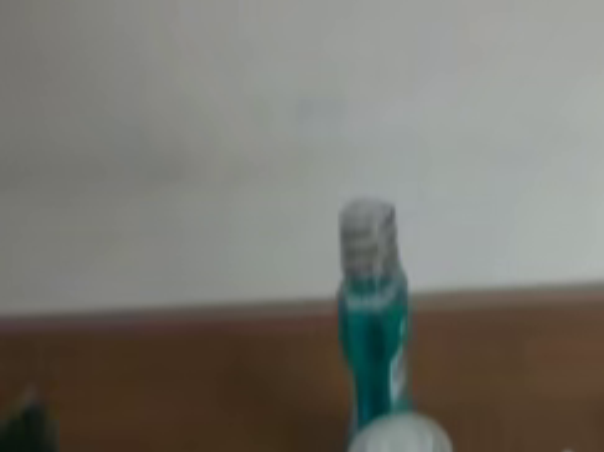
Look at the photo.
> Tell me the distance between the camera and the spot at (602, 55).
About 59.0 centimeters from the camera.
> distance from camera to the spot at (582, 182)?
Around 63.9 centimeters.
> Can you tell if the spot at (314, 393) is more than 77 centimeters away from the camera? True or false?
false
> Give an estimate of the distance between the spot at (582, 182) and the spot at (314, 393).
It comes to 27.2 centimeters.
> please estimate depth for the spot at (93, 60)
Roughly 63.1 centimeters.
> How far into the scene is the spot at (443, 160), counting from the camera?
Approximately 64.2 centimeters.
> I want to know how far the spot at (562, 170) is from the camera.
That's 63.5 centimeters.
